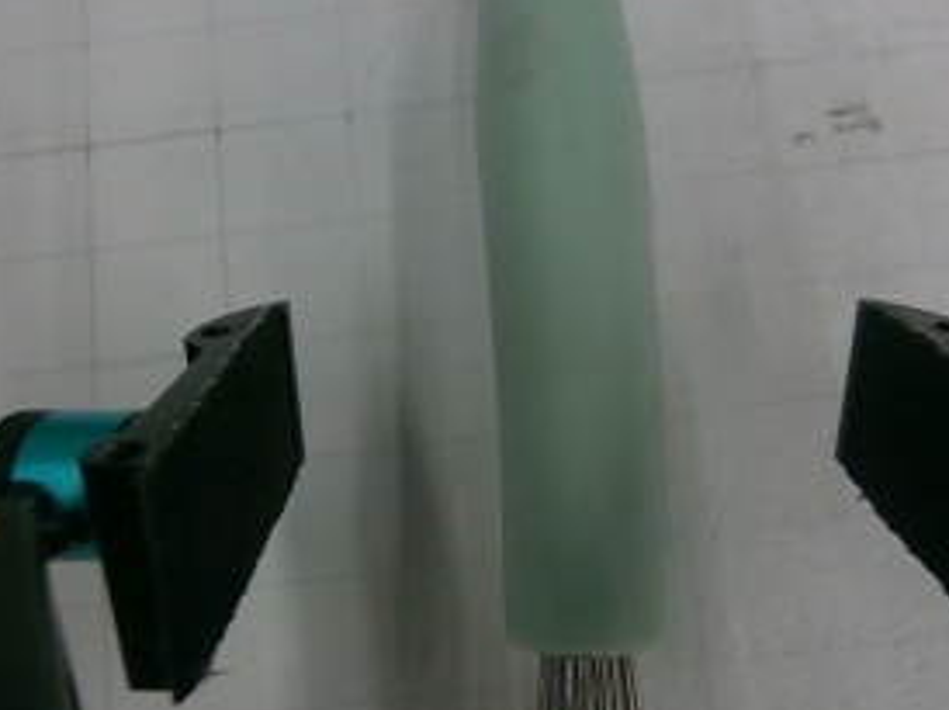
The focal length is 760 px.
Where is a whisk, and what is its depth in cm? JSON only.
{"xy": [573, 303], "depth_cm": 10.4}
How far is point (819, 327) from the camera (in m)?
0.126
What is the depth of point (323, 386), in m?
0.126
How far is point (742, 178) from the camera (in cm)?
13.0
